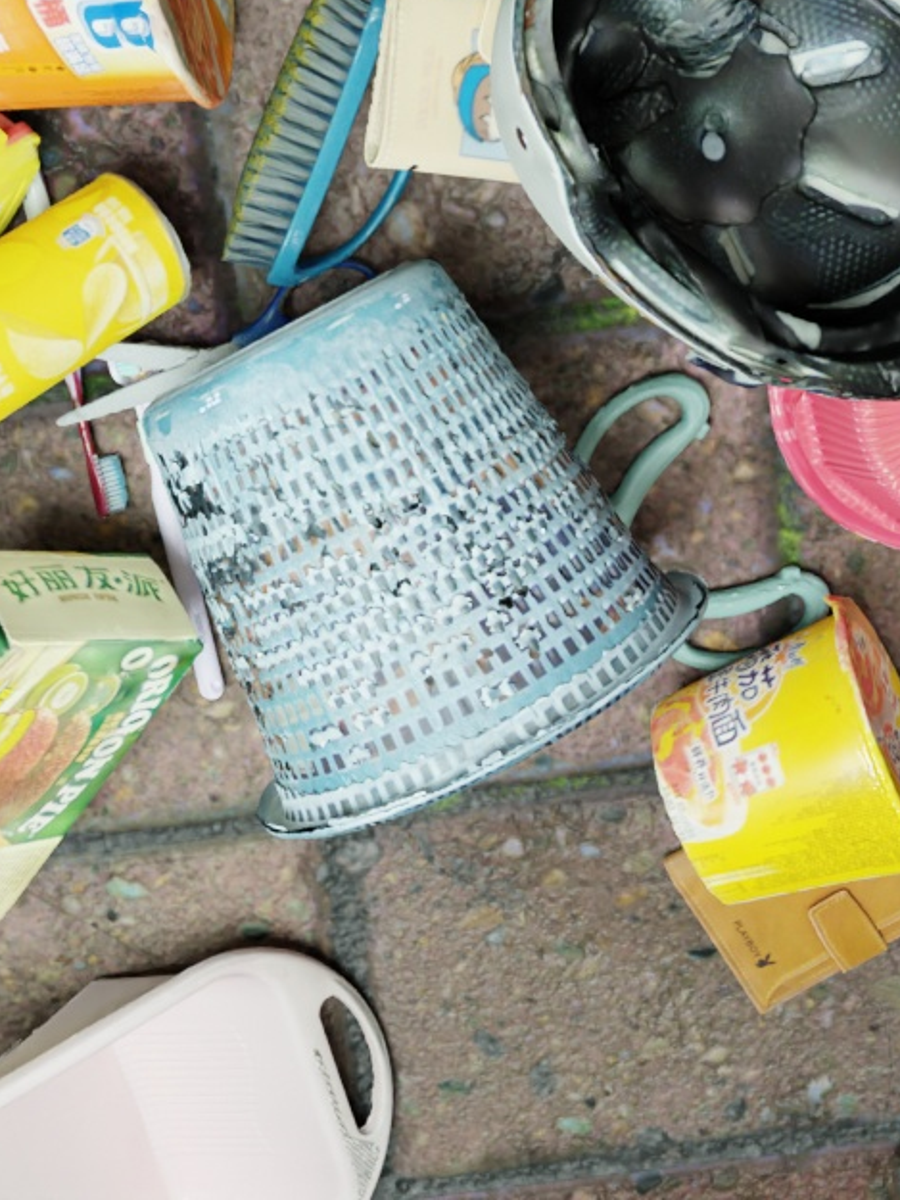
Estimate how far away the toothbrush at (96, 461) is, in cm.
85.7
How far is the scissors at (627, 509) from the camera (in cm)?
89.1
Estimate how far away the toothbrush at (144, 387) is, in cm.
88.6
